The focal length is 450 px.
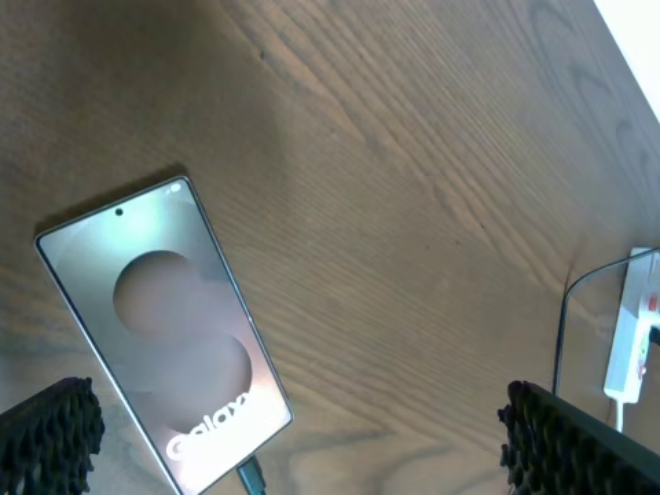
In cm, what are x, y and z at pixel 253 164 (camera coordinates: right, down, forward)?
(-4.6, -4.9, 26.4)

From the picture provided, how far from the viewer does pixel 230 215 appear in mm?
256

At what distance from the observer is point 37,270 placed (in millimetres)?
198

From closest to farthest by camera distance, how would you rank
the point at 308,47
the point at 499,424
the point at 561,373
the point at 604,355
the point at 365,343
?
the point at 308,47, the point at 365,343, the point at 499,424, the point at 561,373, the point at 604,355

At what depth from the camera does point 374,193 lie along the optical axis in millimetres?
327

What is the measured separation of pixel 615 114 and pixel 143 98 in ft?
1.967

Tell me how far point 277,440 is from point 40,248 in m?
0.178

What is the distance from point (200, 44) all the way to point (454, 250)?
25.6 cm

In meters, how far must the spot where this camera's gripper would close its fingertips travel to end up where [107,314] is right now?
0.155

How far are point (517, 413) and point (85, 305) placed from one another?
0.617 feet

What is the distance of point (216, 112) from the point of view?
249 millimetres

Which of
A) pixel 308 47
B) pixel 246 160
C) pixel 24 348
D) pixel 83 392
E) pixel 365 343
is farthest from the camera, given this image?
pixel 365 343

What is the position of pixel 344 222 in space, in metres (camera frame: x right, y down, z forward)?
(0.010, -0.018, 0.310)

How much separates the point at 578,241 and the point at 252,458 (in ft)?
1.476

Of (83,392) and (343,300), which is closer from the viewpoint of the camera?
(83,392)

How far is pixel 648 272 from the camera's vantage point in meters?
0.602

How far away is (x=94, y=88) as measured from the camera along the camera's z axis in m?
0.210

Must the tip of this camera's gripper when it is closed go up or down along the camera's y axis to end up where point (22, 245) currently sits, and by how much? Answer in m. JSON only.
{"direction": "up", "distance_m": 0.035}

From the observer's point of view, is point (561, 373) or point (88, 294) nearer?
point (88, 294)

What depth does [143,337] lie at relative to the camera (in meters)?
0.223

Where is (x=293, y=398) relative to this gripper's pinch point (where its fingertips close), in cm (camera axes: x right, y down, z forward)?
(-1.9, 6.3, 19.3)

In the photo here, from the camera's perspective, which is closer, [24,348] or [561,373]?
[24,348]

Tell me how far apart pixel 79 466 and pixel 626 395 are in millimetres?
665

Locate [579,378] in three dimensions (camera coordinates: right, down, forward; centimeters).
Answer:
(29.9, 15.8, 54.5)

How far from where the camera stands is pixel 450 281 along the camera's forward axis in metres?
0.384

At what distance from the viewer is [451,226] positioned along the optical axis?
38.3 centimetres

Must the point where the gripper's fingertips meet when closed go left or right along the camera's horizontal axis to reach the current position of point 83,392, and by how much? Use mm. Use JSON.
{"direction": "left", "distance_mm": 48}
